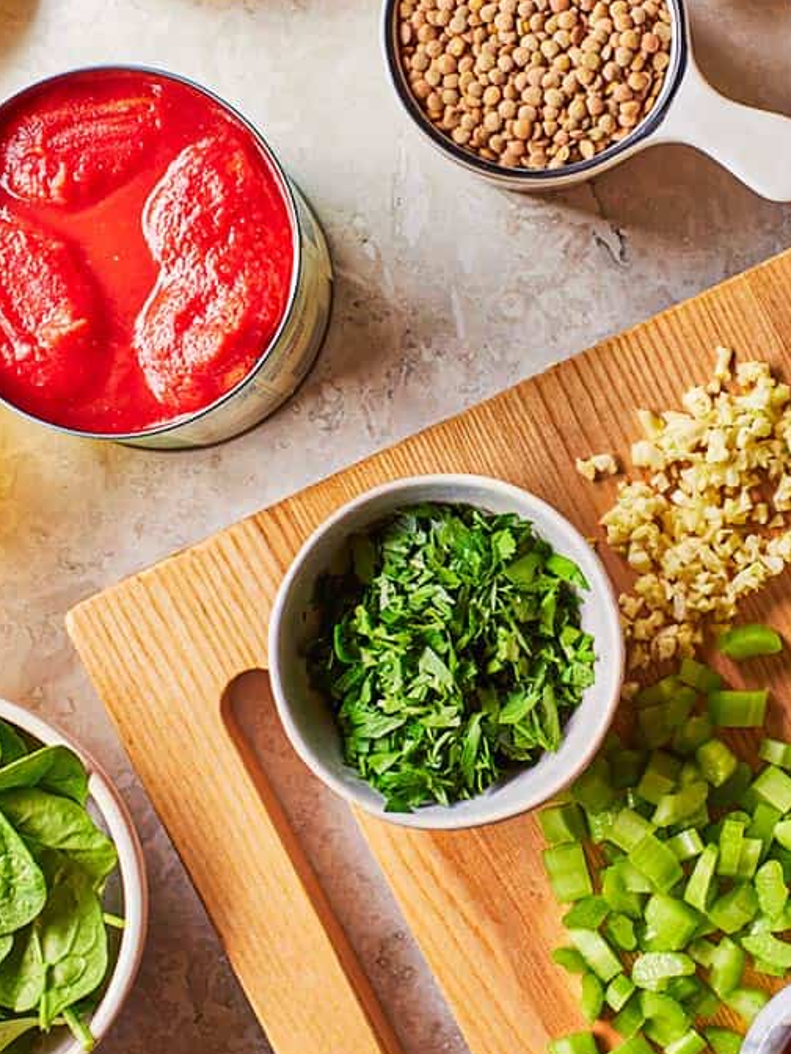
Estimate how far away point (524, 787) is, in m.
0.712
